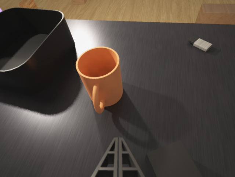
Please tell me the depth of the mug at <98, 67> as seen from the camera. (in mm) About 332 millimetres.
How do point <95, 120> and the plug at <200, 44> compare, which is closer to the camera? Point <95, 120>.
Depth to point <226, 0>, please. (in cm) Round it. About 217 centimetres.
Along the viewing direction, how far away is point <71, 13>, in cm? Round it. About 238 centimetres.
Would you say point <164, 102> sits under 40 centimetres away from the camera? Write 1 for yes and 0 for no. 1
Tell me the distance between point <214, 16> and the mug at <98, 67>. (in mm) About 1829 millimetres.
